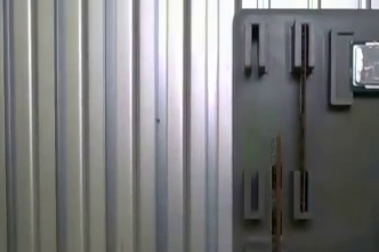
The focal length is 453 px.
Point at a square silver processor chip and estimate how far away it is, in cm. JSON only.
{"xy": [373, 66], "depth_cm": 33.1}
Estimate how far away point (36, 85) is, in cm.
34.5
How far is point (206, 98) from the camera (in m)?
0.35
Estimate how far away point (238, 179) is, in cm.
34.7
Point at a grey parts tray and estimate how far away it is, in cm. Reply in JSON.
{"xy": [335, 181], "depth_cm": 34.7}
